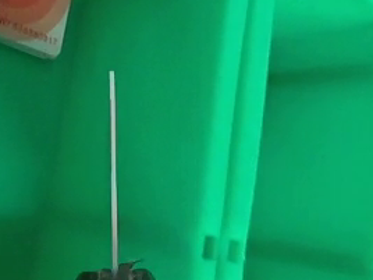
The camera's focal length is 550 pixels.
Can you measure pixel (94, 101) to pixel (353, 130)?
(A) 53 millimetres (B) 83 millimetres (C) 130 millimetres (D) 204 millimetres
(C)
Can you measure pixel (107, 31) to pixel (256, 16)?
(A) 13 millimetres (B) 127 millimetres (C) 59 millimetres (D) 27 millimetres
(C)
what depth is pixel (256, 16) at
(A) 177 millimetres (B) 373 millimetres
(A)
Pixel (329, 223) from pixel (198, 151), distance?
(A) 124 millimetres (B) 78 millimetres
(A)
Would pixel (274, 161) be more than 220 millimetres from the camera in this shot?
(A) No (B) Yes
(B)
I'd like the distance from the camera to pixel (198, 151).
(A) 359 millimetres (B) 164 millimetres
(B)
What's the depth of pixel (329, 223) in this frame?
(A) 135 millimetres (B) 265 millimetres
(B)
Which has the lower depth value, pixel (107, 31) or pixel (353, 130)?
(A) pixel (107, 31) (B) pixel (353, 130)
(A)
